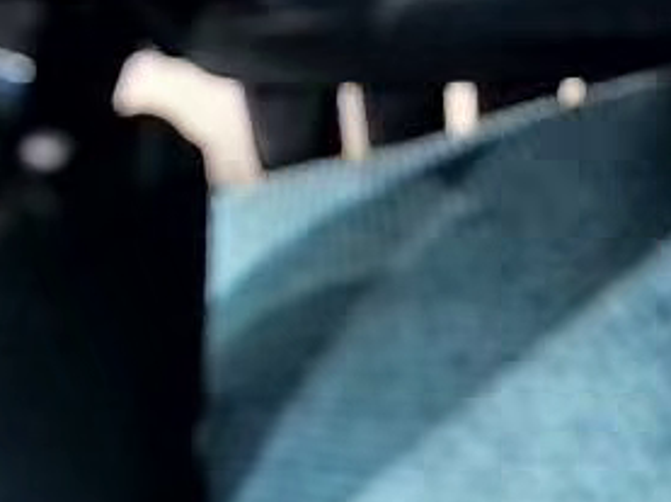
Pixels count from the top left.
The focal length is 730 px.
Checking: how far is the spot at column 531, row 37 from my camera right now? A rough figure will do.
About 7 cm.

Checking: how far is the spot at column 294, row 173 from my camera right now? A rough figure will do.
About 13 cm.

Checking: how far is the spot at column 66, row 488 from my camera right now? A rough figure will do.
About 8 cm.

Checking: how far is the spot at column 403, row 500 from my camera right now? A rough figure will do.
About 8 cm.

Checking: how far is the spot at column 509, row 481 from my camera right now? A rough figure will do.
About 7 cm.

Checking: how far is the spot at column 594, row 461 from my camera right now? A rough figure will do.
About 7 cm.

